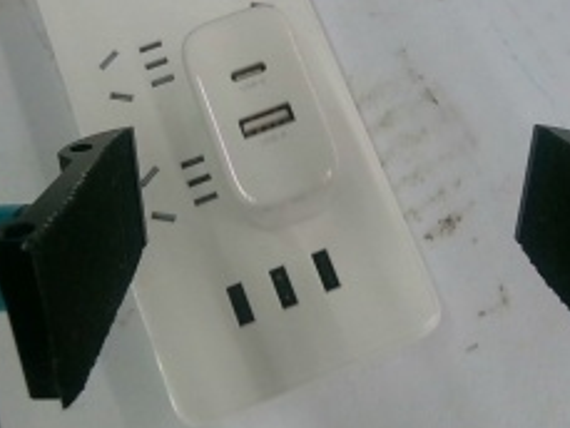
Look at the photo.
(1) How far does the white charger near [260, 118] lie from the point of view of this shot? Use a full sentence.
Solution: The range from the camera to the white charger near [260, 118] is 0.165 m.
(2) Estimate how far the surface at [255, 269] lies from the white charger near [260, 118] in the physical scene. Use a full sentence.
Solution: The distance from the white charger near [260, 118] to the surface at [255, 269] is 0.046 m.
(3) Depth to the surface at [262, 138], please. Use a full sentence.
Solution: In camera coordinates, the surface at [262, 138] has a depth of 0.165 m.
(4) Quick one: the surface at [23, 215] or the surface at [247, 185], which is farther out from the camera? Use a full sentence.
Solution: Between the surface at [247, 185] and the surface at [23, 215], the greater distance from the camera belongs to the surface at [247, 185].
(5) Not the pixel distance, the real one: how far is the surface at [250, 396] from the surface at [426, 98]? Use a full sentence.
Solution: A straight line from the surface at [250, 396] to the surface at [426, 98] would be 0.125 m long.
